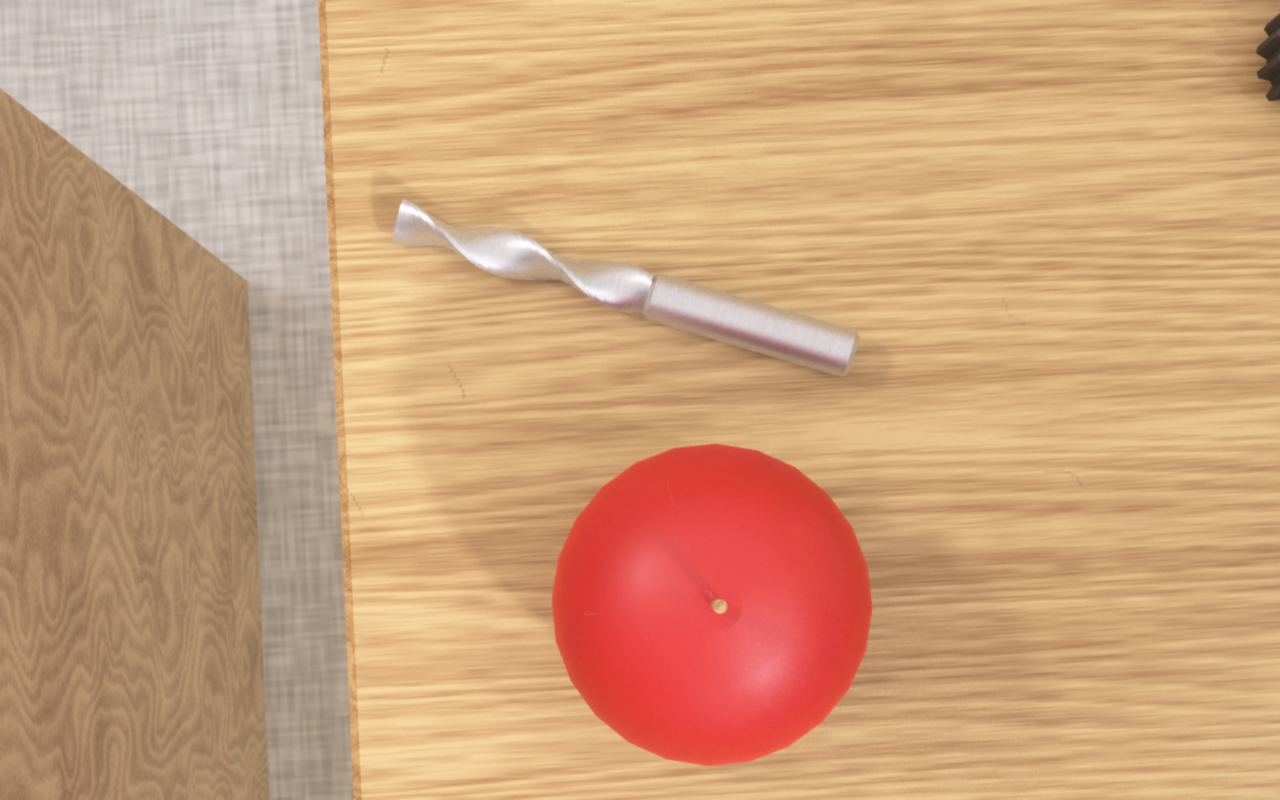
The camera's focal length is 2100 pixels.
Question: Work out how far pixel column 676, row 507 is from the camera's viewpoint. In centimetres, please. Leave out the unit.
Answer: 39.7

Question: please estimate depth for pixel column 896, row 225
In centimetres, please. Leave out the unit.
Answer: 45.6

Question: What's the front-to-back distance from pixel column 415, row 74 to pixel column 157, row 307, relative to the camera? In centimetres, please. Leave out the unit.
Answer: 65.4

Question: How far does pixel column 157, row 307 sit from pixel column 599, row 546? In centimetres, please. Leave out the unit.
Answer: 75.6

Question: how far away is pixel column 822, row 562 from the camera in this shot
In centimetres, please. Leave out the unit.
Answer: 39.8

Question: need distance pixel column 676, row 507 to pixel column 829, row 363
In centimetres, please. Leave out the unit.
Answer: 6.4

Question: Tell me how far into the scene pixel column 599, row 546 sits, measured from the camera. In centimetres, please. Leave out the unit.
Answer: 40.1

Question: Find out if pixel column 829, row 363 is farther than 20 cm from the camera
Return a boolean.
Answer: true

